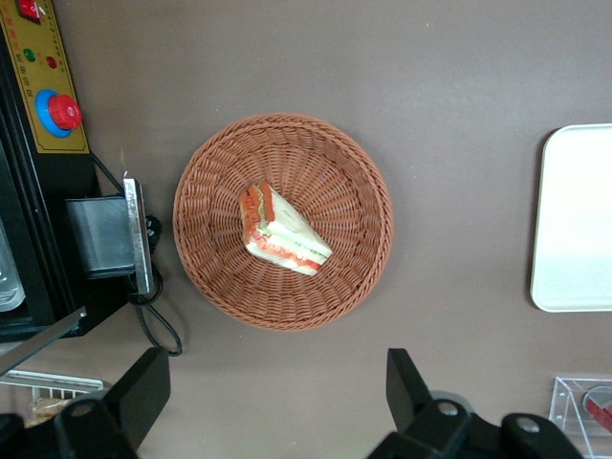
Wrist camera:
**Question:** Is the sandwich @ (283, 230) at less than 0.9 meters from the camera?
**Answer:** yes

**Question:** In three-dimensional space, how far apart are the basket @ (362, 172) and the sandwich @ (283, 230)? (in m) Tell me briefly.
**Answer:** I'd say 0.134 meters.

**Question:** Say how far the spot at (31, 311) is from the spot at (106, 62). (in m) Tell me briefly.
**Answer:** About 0.339 meters, straight-line.

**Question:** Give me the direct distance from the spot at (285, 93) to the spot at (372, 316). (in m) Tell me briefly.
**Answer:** 0.351 meters or so.

